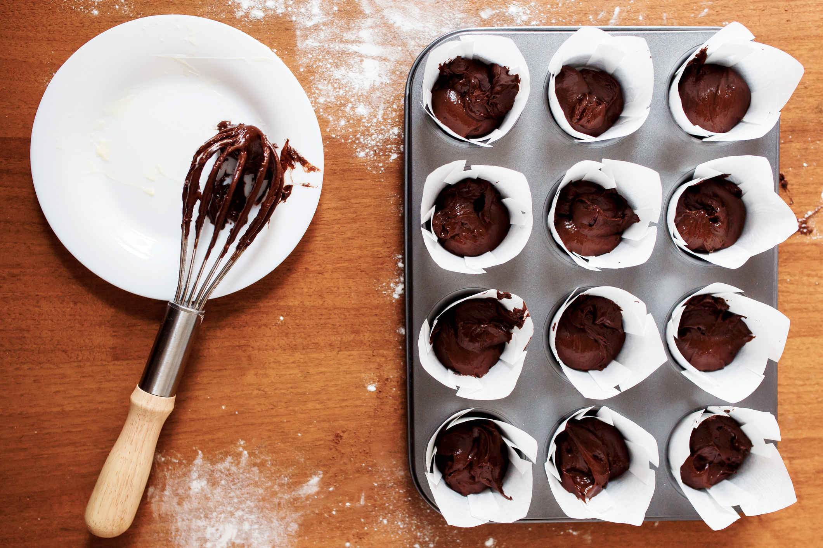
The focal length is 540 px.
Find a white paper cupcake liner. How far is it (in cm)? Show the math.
Location: (756, 72)
Edge pixels: (683, 128), (785, 52)
Apparent size = sqrt((785 - 683)**2 + (128 - 52)**2) = 127 px
Physical size ~ 8.7 cm
Distance = focal length * physical size / apparent size = 540 * 8.7 / 127 = 37.0 cm
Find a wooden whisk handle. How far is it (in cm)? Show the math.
Location: (127, 467)
Edge pixels: (100, 536), (155, 396)
Apparent size = sqrt((155 - 100)**2 + (536 - 396)**2) = 150 px
Physical size ~ 10.4 cm
Distance = focal length * physical size / apparent size = 540 * 10.4 / 150 = 37.4 cm
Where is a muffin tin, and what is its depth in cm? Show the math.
Location: (560, 273)
Edge pixels: (556, 520), (577, 27)
Apparent size = sqrt((577 - 556)**2 + (520 - 27)**2) = 493 px
Physical size ~ 34.8 cm
Distance = focal length * physical size / apparent size = 540 * 34.8 / 493 = 38.1 cm
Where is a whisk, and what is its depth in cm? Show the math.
Location: (191, 302)
Edge pixels: (99, 536), (257, 128)
Apparent size = sqrt((257 - 99)**2 + (536 - 128)**2) = 438 px
Physical size ~ 30.2 cm
Distance = focal length * physical size / apparent size = 540 * 30.2 / 438 = 37.2 cm
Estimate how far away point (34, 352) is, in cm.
40.5
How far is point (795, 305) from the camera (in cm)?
41.0
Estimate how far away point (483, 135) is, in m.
0.372
